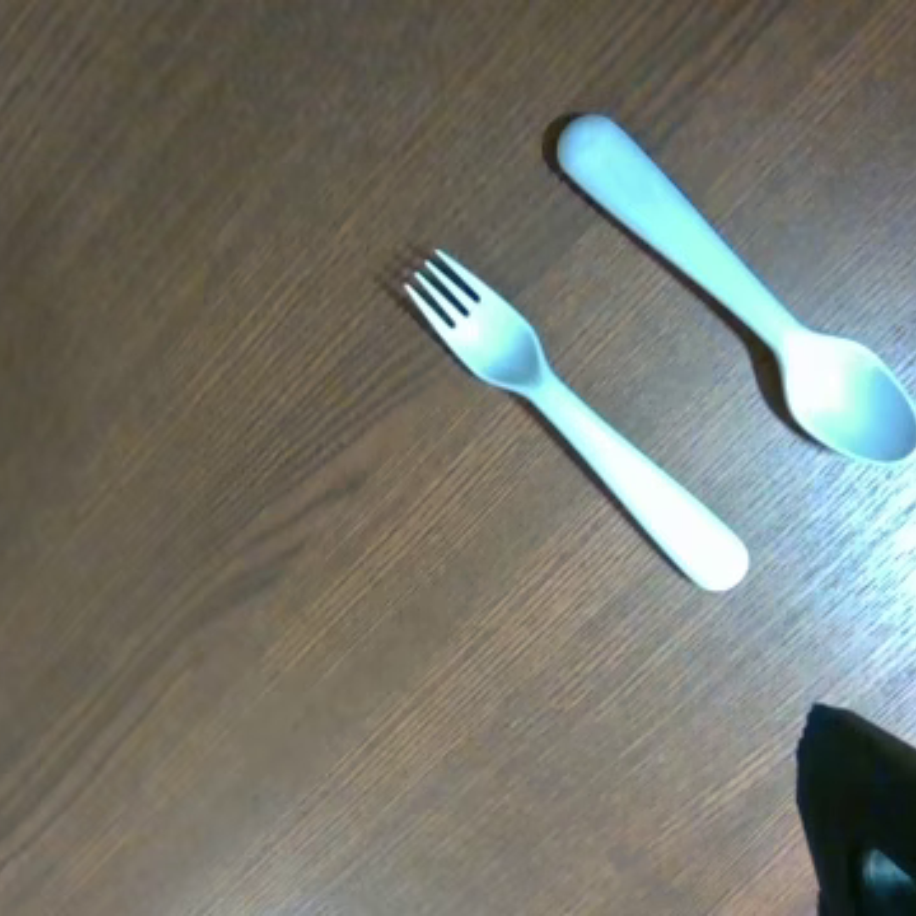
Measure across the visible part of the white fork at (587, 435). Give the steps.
Actual size ≈ 15.9 cm
Edges: (420, 269), (734, 582)
Size in the image = sqrt((734 - 420)^2 + (582 - 269)^2) = 443 px
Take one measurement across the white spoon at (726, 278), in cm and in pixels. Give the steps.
Actual size ≈ 16.1 cm
Edges: (571, 123), (904, 456)
Size in the image = sqrt((904 - 571)^2 + (456 - 123)^2) = 471 px
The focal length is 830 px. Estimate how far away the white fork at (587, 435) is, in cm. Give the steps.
Distance from the camera = focal length * actual size / size in the image = 830 * 15.9 / 443 = 29.8 cm
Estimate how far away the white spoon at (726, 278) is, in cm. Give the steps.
Distance from the camera = focal length * actual size / size in the image = 830 * 16.1 / 471 = 28.4 cm
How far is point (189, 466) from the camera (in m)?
0.313
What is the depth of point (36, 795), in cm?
34.0
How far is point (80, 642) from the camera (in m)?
0.328
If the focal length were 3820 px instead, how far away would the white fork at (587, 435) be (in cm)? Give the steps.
Distance from the camera = focal length * actual size / size in the image = 3820 * 15.9 / 443 = 137.1 cm
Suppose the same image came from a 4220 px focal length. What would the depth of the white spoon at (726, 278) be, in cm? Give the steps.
Distance from the camera = focal length * actual size / size in the image = 4220 * 16.1 / 471 = 144.3 cm
